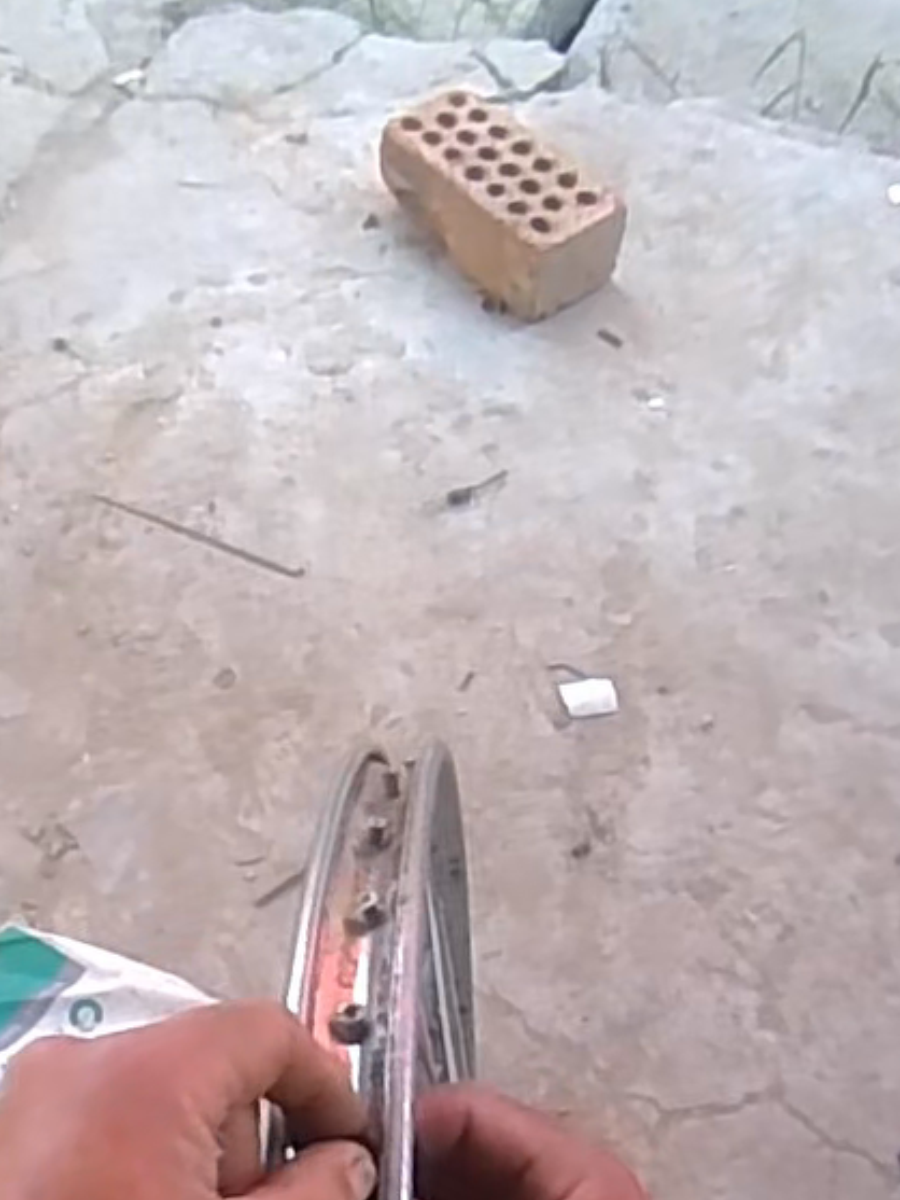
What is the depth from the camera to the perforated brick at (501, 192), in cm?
120.2
